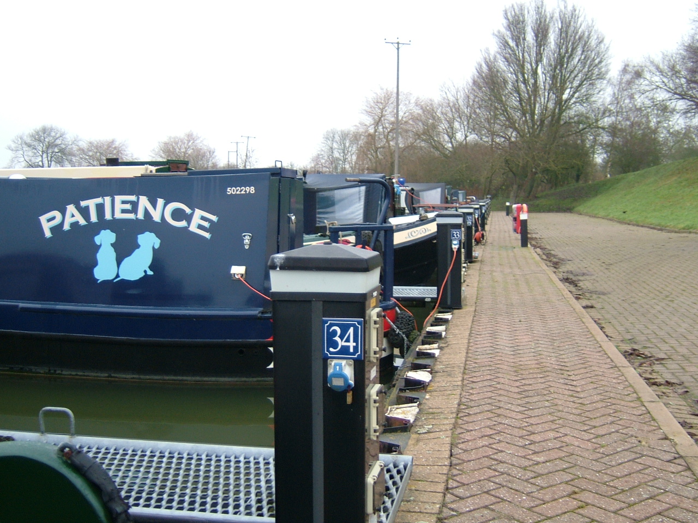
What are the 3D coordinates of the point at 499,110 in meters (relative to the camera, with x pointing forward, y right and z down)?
(46.28, 11.09, -11.09)

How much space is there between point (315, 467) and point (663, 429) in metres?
2.70

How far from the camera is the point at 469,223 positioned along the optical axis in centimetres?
1422

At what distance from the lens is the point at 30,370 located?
709 centimetres

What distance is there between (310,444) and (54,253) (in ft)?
18.1

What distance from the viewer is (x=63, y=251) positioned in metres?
6.95

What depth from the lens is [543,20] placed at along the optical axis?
47562mm

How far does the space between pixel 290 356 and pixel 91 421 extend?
470cm

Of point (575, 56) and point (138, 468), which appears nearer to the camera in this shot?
point (138, 468)

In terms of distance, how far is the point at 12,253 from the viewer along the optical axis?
7.15 metres

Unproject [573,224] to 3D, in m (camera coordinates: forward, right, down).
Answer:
(31.02, 11.09, -1.81)

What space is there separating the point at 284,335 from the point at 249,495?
1116 mm

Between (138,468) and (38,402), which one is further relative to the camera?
(38,402)

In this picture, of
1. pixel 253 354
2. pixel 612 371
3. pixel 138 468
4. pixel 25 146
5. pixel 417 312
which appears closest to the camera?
pixel 138 468

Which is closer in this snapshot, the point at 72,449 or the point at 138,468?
the point at 72,449

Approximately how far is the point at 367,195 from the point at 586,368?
204 inches

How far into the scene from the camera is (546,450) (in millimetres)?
3779

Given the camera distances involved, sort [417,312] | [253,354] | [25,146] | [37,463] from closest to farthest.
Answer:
[37,463], [253,354], [417,312], [25,146]

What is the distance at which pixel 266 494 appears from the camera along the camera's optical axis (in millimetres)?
3127

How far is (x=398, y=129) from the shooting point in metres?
41.2

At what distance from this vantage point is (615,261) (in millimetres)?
15039

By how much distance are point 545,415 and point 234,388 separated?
3.44m

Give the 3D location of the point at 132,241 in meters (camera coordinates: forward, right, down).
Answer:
(6.75, -2.32, -0.22)
